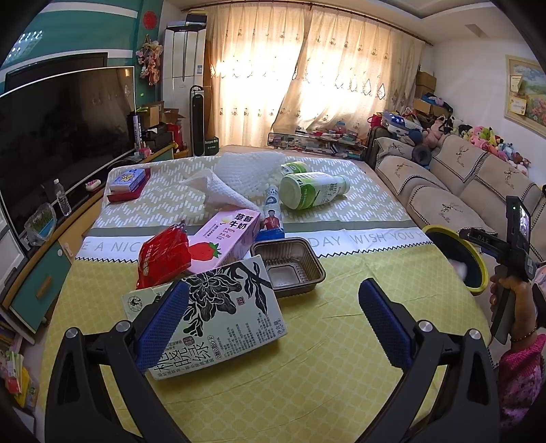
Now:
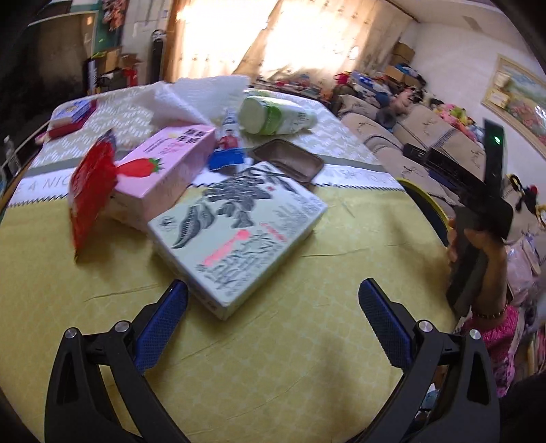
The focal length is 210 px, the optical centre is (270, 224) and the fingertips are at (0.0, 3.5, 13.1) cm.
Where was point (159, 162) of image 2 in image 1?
[217, 247]
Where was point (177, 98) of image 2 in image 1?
[226, 188]
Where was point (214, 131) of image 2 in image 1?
[259, 214]
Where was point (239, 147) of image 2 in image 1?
[280, 227]
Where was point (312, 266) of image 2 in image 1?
[336, 325]
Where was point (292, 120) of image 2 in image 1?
[325, 192]
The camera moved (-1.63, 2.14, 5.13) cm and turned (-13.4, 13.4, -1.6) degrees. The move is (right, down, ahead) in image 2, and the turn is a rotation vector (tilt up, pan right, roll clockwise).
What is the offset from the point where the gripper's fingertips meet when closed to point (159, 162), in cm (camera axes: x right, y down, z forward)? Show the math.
Same point in image 1: (217, 247)
Lens distortion: too large to triangulate
Depth ≈ 13.9 cm
Right of the camera ≈ -8.5 cm
Down from the camera ≈ -4.8 cm
Offset = (right, down, depth) - fingertips = (-8.5, -4.8, 13.9) - (0.0, 3.5, 13.1) = (-8.5, -8.3, 0.8) cm
Is that point where the fingertips would close? no
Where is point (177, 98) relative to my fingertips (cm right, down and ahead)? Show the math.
Same point in image 1: (226, 188)
Lens distortion: too large to triangulate
Depth ≈ 16.5 cm
Right of the camera ≈ -9.2 cm
Down from the camera ≈ -12.4 cm
Offset = (right, down, depth) - fingertips = (-9.2, -12.4, 16.5) - (0.0, 3.5, 13.1) = (-9.2, -15.9, 3.4) cm
Is that point where the fingertips would close? no
